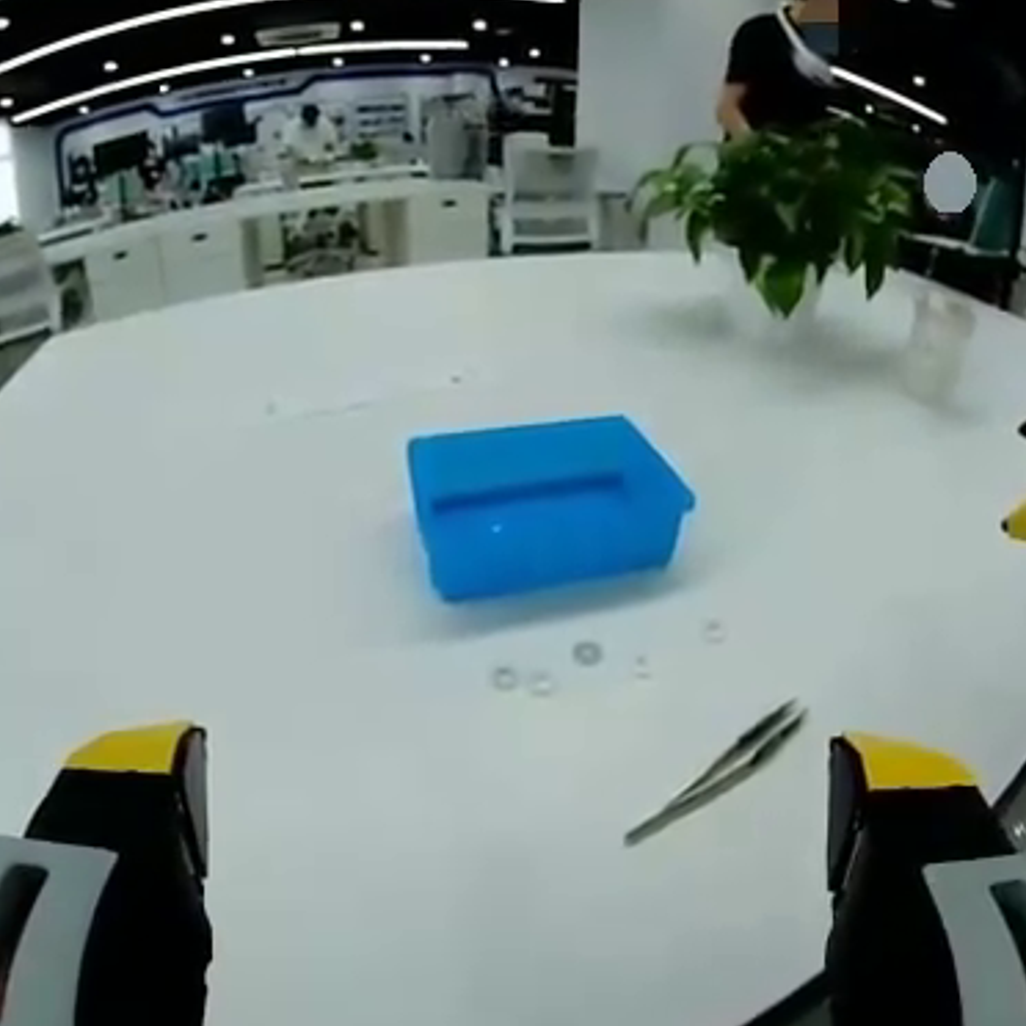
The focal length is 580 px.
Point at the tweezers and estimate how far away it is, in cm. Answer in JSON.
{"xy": [751, 751], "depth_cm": 25.1}
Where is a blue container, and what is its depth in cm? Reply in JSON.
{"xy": [541, 503], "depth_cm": 42.7}
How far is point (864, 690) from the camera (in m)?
0.28
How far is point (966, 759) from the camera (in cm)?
22.3
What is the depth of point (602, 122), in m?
3.15
